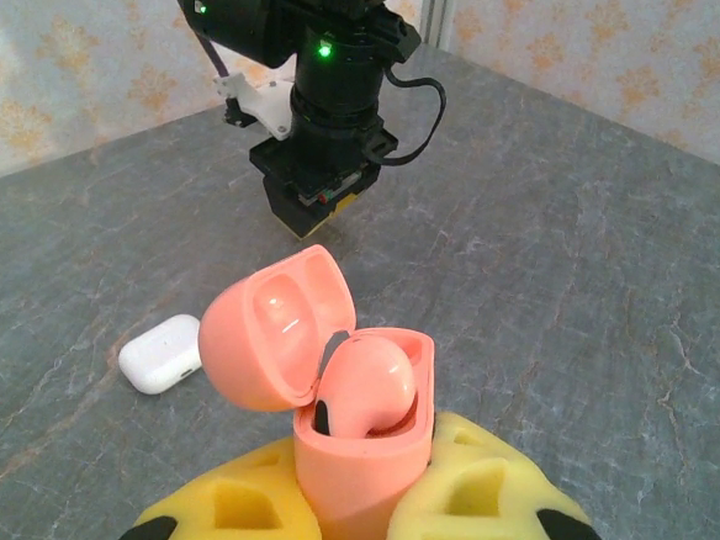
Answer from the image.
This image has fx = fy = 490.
The distance from the point at (45,533) to the closed white case located at (162,354) is 11.4 cm.
The closed white case located at (162,354) is at a depth of 31.8 cm.
The straight-line distance between the lid located at (278,329) and the pink case located at (360,465) is 2.7 cm.
Of the pink case located at (360,465) and the point at (506,302), the one nearer the lens is the pink case located at (360,465).
The distance from the point at (677,400) to the point at (506,302) is 13.6 cm.
In this image, the depth of the point at (677,400) is roughly 34.3 cm.
The camera is separated from the lid located at (278,329) by 8.0 cm.
The point at (45,533) sits 25.5 cm from the camera.
